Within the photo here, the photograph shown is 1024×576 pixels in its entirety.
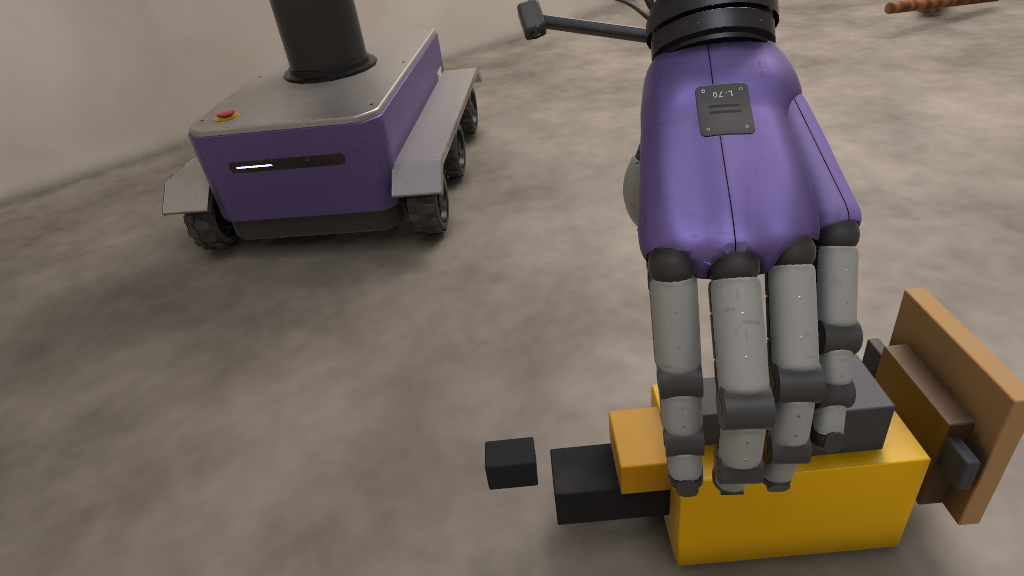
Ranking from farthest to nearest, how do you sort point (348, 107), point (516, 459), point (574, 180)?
point (574, 180)
point (348, 107)
point (516, 459)

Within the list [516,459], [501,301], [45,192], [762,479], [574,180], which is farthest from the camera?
[45,192]

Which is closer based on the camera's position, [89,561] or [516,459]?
[516,459]

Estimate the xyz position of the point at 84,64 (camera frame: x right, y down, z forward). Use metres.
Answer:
(-1.182, -0.618, 1.726)

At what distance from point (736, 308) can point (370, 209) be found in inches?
36.83

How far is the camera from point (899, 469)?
1.824ft

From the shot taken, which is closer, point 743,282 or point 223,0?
point 743,282

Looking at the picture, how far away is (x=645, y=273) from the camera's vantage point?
1075 mm

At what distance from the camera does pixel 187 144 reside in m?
1.969

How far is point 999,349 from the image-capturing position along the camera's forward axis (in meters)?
0.830

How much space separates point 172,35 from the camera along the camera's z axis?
1.837 m

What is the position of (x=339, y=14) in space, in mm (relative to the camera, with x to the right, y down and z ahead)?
(-351, -557, 1271)

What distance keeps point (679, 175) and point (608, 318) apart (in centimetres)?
60.2

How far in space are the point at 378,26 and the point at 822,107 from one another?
1.503 m

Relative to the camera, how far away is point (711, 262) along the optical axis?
37.5cm

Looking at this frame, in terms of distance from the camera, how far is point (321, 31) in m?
1.266

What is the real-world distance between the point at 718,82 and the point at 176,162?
6.004ft

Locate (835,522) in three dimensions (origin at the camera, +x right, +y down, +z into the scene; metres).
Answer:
(0.309, 0.224, 0.597)

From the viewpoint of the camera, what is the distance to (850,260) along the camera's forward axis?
14.99 inches

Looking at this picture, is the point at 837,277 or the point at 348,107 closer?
the point at 837,277

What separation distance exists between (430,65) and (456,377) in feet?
3.005

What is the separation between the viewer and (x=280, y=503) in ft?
2.477

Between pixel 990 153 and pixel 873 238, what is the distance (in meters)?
0.464
